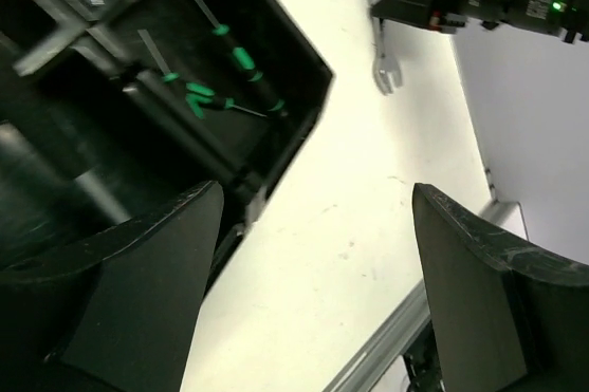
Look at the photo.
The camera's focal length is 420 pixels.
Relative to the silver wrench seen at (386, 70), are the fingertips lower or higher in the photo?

The fingertips are lower in the photo.

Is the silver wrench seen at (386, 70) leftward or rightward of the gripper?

The silver wrench seen at (386, 70)? right.

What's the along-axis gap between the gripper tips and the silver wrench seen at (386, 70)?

12.4in or so.

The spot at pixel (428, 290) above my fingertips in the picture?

No.

